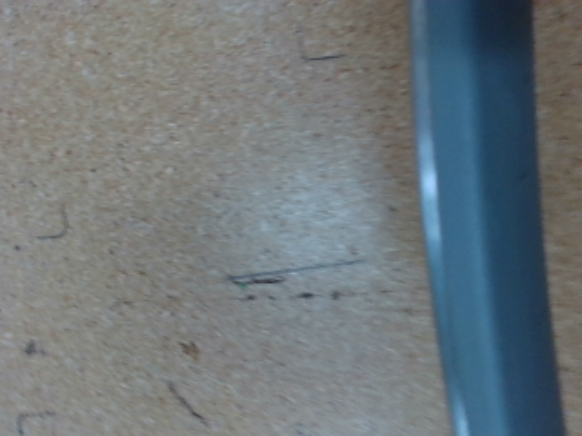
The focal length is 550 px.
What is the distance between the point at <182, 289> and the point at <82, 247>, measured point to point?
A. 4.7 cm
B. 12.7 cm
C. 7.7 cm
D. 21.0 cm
A

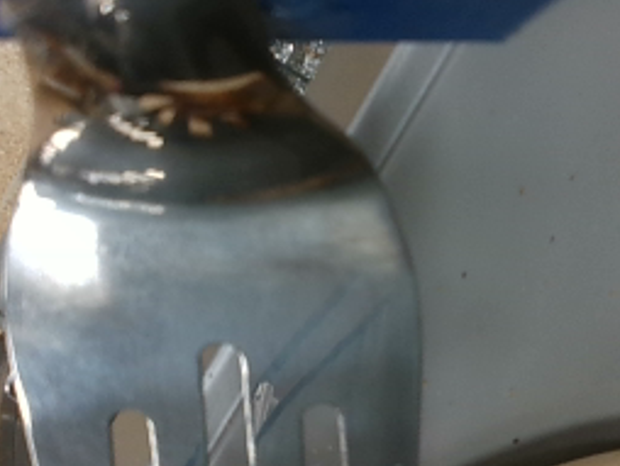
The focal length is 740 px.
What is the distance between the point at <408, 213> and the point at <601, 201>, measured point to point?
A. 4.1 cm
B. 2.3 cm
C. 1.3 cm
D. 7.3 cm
A

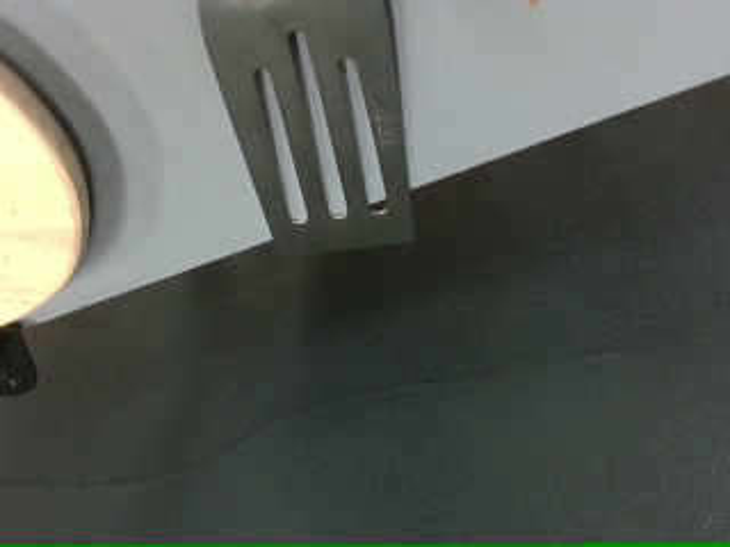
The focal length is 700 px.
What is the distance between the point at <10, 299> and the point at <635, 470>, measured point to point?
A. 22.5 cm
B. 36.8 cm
A

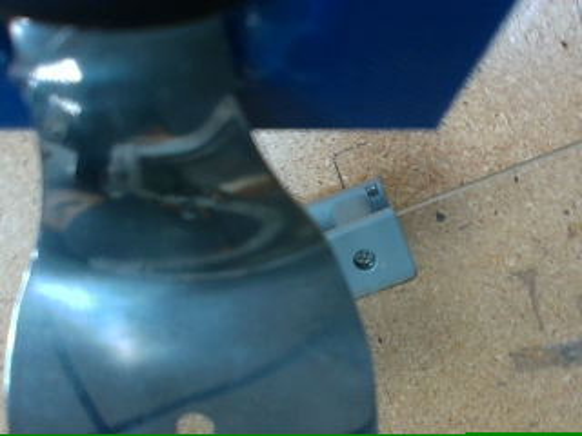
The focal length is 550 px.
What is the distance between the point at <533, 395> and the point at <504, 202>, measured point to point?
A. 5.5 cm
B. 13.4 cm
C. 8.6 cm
C

